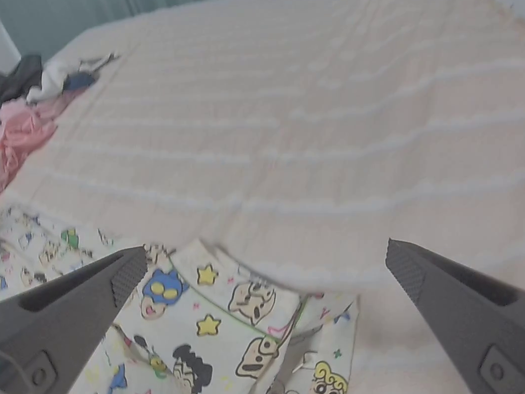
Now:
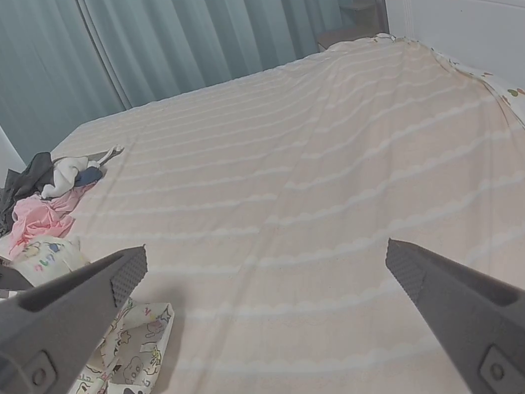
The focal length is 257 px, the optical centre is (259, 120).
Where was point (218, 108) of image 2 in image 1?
[230, 18]
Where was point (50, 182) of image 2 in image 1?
[37, 85]
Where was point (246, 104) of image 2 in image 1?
[262, 17]
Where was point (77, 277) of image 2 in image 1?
on the gripper
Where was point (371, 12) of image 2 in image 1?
out of view
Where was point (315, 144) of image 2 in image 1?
[336, 69]
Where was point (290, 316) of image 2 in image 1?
[270, 277]
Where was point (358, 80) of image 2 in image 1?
[399, 5]
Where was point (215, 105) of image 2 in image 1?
[228, 16]
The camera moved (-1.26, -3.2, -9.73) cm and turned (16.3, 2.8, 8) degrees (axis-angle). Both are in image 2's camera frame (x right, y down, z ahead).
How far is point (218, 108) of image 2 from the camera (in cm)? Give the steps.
In image 1: (230, 18)
Lens distortion: small
With the camera's turn undone = (230, 18) rotated by (-16.3, -2.8, -8) degrees = (211, 101)
Disparity in x = 211 - 218 = -7 px, too small to triangulate
Depth by eye: about 104.2 cm
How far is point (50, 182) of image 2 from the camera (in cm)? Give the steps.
In image 1: (37, 85)
Lens distortion: too large to triangulate
Depth by eye: about 65.9 cm
